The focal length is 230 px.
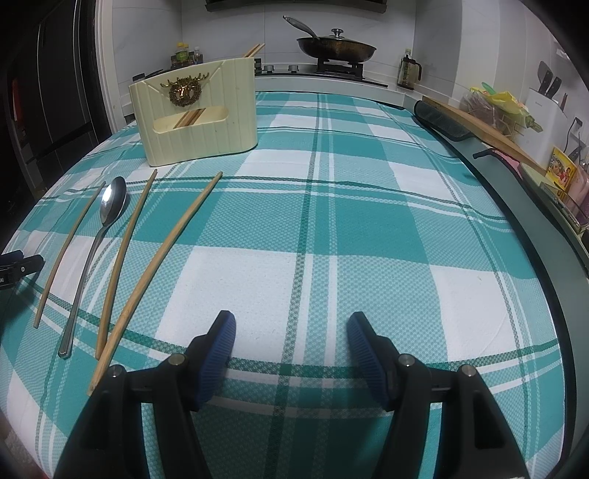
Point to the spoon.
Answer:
[110,206]

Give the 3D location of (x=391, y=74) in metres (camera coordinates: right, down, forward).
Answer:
(0.541, -0.969, 0.831)

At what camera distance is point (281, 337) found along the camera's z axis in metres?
0.117

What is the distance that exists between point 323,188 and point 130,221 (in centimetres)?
18.8

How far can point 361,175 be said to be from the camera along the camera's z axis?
0.746ft

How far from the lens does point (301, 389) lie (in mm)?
98

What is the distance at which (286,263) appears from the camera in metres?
0.150

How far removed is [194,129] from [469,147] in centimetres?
42.1

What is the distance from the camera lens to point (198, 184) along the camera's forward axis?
8.47 inches

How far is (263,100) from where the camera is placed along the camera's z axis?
490 millimetres

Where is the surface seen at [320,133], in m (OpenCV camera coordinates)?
(0.046, -0.187, 0.312)

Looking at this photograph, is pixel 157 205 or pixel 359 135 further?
pixel 359 135

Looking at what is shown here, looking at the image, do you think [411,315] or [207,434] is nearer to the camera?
[207,434]

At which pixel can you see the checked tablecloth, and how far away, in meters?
[331, 206], 0.189 meters

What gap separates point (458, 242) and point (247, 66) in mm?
283

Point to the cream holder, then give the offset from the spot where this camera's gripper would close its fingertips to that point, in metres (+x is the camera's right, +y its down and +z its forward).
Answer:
(198, 114), offset (-0.109, -0.200, 0.083)

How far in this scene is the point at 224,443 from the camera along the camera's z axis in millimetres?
77

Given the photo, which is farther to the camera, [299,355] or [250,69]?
[250,69]

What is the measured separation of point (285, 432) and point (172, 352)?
0.074 meters

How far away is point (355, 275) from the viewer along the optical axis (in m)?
0.143
